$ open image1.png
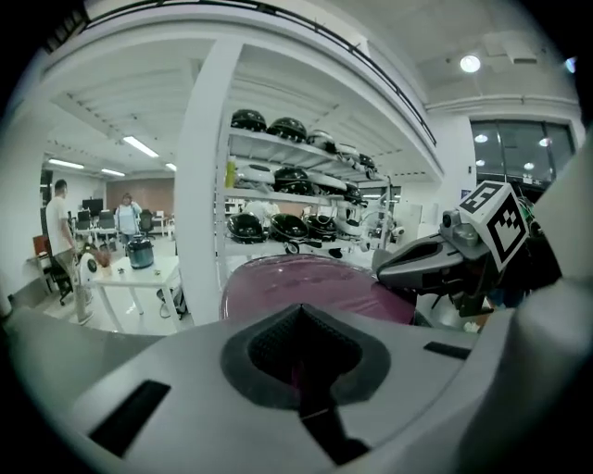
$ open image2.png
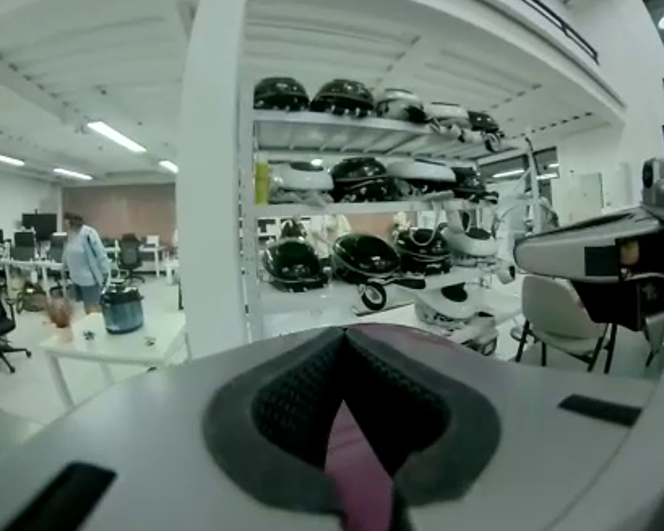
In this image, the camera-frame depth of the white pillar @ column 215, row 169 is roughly 79 cm.
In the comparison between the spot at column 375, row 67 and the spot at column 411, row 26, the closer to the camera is the spot at column 411, row 26.
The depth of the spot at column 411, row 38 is 142 cm.
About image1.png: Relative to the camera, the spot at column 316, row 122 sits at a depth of 204 cm.
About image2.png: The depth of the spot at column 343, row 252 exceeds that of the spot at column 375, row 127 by 32 cm.
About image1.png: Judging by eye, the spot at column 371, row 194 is 597 cm from the camera.
